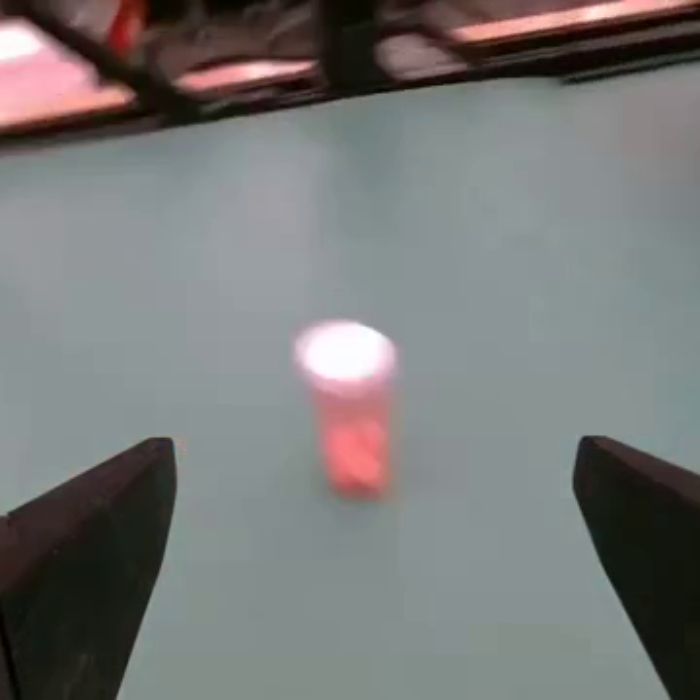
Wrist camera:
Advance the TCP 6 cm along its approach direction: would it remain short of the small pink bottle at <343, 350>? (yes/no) yes
